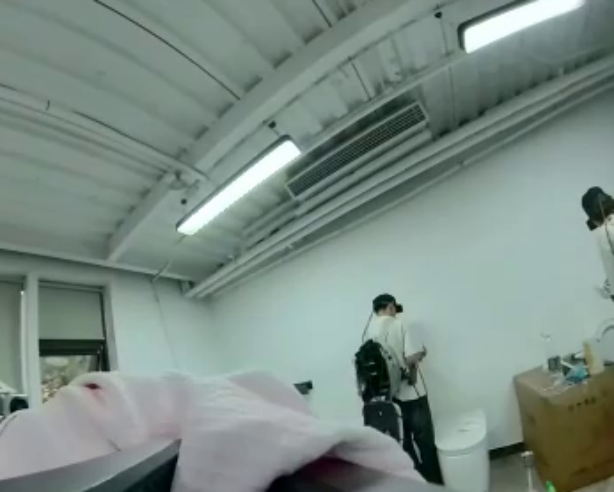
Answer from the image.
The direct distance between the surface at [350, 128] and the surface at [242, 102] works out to 0.9 m.
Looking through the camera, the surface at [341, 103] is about 2.1 m away.
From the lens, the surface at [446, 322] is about 2.4 m away.
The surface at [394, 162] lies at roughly 2.5 m from the camera.
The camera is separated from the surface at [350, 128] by 2.3 m.
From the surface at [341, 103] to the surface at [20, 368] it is 3.4 m.
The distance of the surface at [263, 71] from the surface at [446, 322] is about 2.4 m.
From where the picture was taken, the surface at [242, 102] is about 1.7 m away.
